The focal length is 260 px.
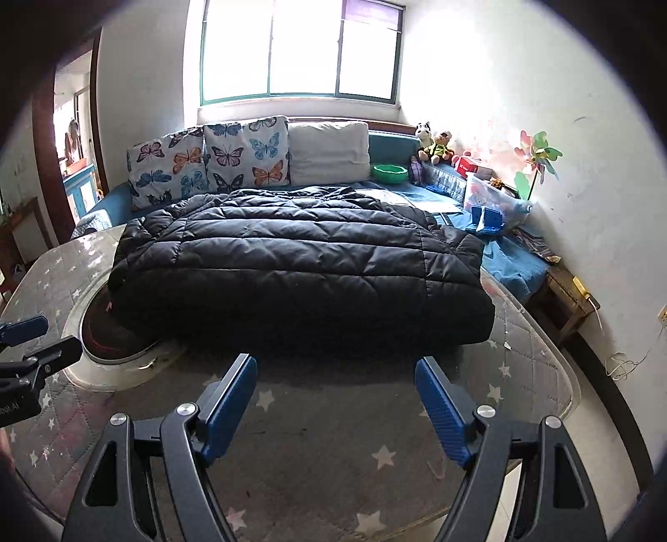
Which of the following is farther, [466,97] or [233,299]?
[466,97]

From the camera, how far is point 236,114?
6.215ft

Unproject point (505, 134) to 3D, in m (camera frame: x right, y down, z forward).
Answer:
(1.158, -1.047, 1.225)

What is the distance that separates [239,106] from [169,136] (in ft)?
3.240

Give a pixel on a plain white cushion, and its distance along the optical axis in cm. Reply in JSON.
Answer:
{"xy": [329, 152], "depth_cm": 163.2}

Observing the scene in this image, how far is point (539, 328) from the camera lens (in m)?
0.302

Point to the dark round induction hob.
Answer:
(113, 334)

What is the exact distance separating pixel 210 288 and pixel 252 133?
63.89 inches

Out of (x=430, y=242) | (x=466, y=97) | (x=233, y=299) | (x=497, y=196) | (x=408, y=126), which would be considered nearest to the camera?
(x=233, y=299)

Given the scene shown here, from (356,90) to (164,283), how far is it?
2.980m

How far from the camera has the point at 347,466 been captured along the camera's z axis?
17.8cm

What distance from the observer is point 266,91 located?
6.417ft

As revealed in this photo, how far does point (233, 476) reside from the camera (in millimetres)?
159

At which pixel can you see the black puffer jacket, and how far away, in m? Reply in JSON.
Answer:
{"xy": [300, 267], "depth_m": 0.227}

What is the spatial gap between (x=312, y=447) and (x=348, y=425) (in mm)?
39

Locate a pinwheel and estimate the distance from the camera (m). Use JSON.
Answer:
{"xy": [538, 161], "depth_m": 0.872}

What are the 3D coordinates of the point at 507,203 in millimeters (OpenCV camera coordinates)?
(964, -475, 1150)

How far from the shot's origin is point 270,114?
2.002 m

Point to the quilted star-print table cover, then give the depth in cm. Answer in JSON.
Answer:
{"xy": [342, 434], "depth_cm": 20.0}

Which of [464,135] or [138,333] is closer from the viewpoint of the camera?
[138,333]

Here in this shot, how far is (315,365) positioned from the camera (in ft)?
0.832

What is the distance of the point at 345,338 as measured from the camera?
0.770ft

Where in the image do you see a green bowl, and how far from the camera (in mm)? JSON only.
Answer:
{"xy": [390, 173], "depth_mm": 1718}
